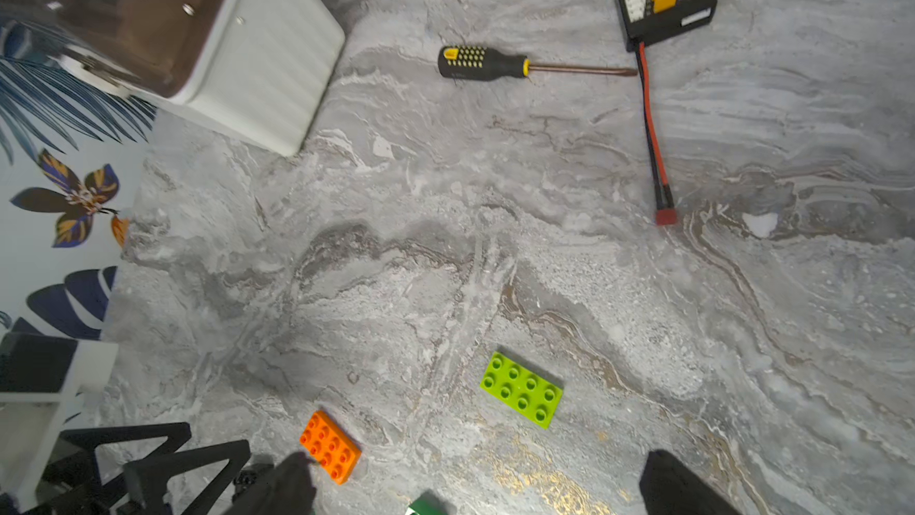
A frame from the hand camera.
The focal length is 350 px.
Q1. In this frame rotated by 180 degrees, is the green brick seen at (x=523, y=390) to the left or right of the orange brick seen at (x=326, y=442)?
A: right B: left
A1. B

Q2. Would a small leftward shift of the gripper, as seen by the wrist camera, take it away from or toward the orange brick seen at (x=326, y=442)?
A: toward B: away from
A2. A

